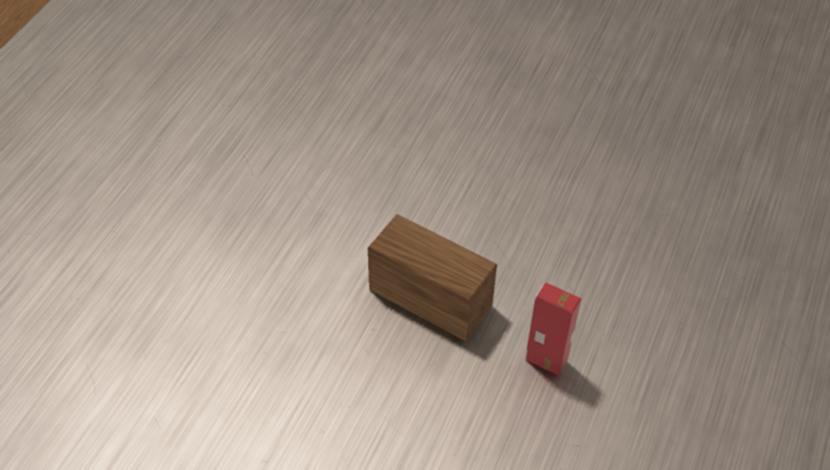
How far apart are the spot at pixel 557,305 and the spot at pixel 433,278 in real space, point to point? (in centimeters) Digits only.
7.7
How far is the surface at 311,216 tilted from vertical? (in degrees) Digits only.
90
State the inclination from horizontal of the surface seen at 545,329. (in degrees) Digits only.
90
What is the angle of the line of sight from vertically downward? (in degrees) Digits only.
39
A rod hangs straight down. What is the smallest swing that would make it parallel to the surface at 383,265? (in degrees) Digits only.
0
